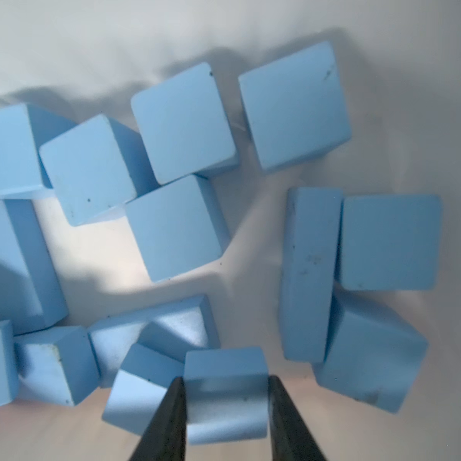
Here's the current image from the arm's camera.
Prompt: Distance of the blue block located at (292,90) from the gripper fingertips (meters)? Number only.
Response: 0.099

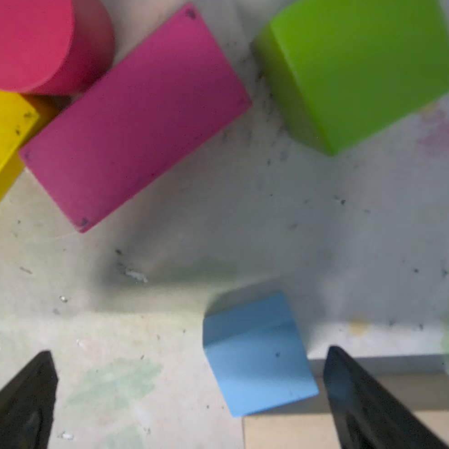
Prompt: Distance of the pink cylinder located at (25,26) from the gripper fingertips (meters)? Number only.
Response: 0.094

